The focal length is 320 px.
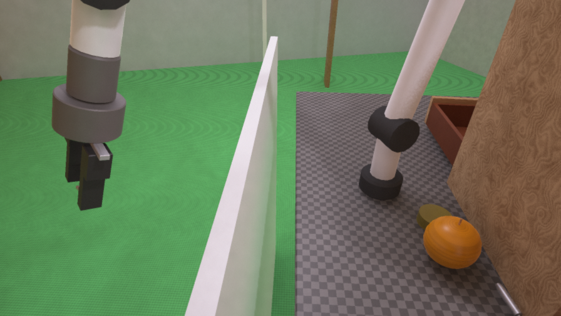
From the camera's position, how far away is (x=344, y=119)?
0.817 m

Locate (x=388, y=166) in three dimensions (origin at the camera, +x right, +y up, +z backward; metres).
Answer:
(0.180, -0.014, -0.527)

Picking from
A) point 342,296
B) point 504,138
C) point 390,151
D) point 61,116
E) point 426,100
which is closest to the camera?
point 61,116

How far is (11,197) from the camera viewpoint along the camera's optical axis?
1.668 m

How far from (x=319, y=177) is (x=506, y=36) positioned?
357 millimetres

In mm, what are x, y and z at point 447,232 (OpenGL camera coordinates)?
(216, -96, -409)

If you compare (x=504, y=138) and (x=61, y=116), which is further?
(x=504, y=138)

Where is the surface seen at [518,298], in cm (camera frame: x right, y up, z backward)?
(29.0, -17.2, -38.7)

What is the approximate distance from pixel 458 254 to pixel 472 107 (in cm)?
46.2

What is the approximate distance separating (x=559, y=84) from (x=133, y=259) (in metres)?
1.460

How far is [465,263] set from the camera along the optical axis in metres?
0.403

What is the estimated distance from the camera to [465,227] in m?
0.411

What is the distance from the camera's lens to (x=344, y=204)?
1.773 feet

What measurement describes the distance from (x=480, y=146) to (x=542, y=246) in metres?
0.181

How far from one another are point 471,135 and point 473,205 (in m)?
0.115

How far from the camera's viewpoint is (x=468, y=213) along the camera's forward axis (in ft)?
1.681

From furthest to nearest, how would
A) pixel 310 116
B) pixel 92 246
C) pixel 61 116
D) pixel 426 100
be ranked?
pixel 92 246 → pixel 426 100 → pixel 310 116 → pixel 61 116

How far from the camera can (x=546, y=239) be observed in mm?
349

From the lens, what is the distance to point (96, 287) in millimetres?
1232

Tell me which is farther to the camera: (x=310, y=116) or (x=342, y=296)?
(x=310, y=116)

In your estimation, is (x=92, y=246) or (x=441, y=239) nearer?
(x=441, y=239)

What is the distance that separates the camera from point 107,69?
12.02 inches

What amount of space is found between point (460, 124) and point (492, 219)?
371mm
